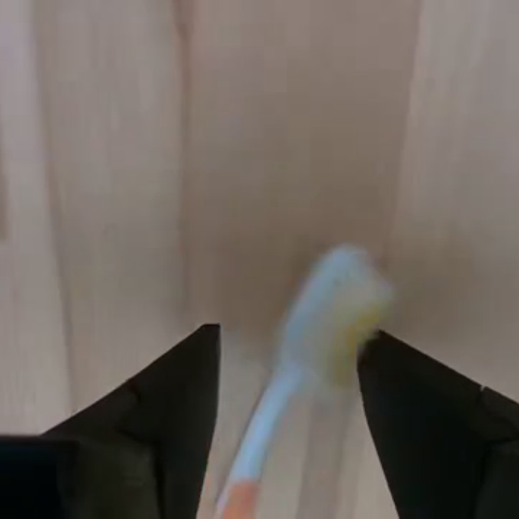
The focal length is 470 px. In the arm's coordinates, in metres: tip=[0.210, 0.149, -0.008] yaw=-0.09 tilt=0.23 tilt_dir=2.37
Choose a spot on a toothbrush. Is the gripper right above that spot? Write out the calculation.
Toothbrush: pixel (338, 310)
Where the gripper would land: (289, 341)
Offset right in the image ≈ 0.011 m
Offset up in the image ≈ 0.008 m
Image right, in the arm's axes = (cos(yaw), sin(yaw)) = (cos(-0.09), sin(-0.09)) = (0.996, -0.090)
Image up, in the arm's axes = (-sin(yaw), cos(yaw)) = (0.090, 0.996)
Move = offset right × image right + offset up × image up = 0.011 × (0.996, -0.090) + 0.008 × (0.090, 0.996) = (0.012, 0.007) m
New position = tip + move = (0.210, 0.149) + (0.012, 0.007) = (0.222, 0.156) m
Length of the move = √(0.012² + 0.007²) = 0.014 m
Lined up (within 0.02 m)? 0.014 < 0.02, so yes
